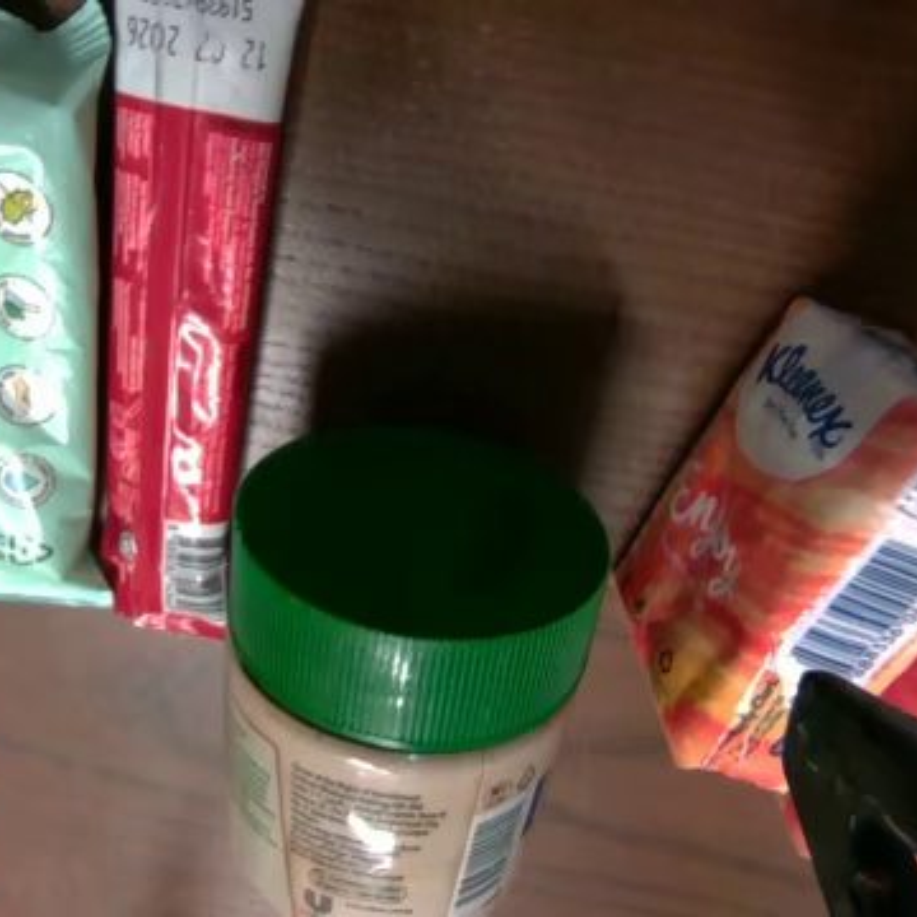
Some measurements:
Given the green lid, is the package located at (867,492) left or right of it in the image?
right
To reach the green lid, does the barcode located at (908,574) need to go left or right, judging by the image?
left
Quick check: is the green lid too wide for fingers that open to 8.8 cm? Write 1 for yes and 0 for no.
0
